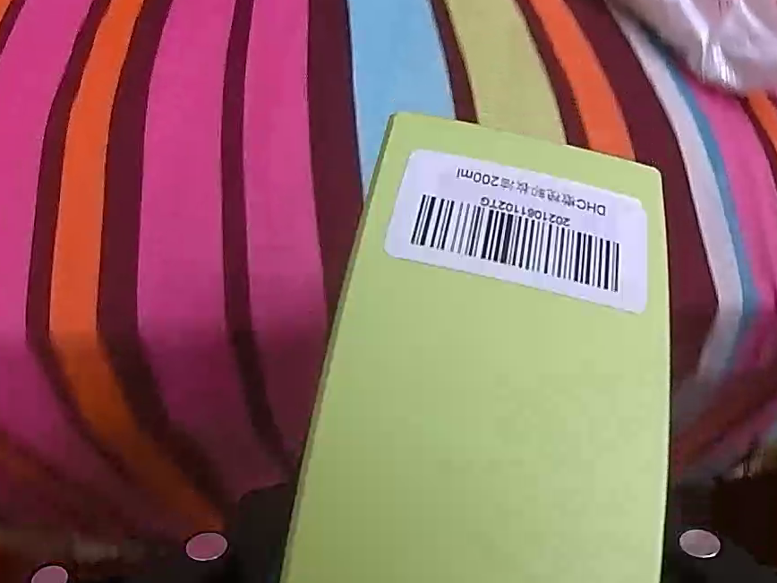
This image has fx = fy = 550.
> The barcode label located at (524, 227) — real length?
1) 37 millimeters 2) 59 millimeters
1
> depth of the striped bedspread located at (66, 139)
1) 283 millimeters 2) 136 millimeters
2
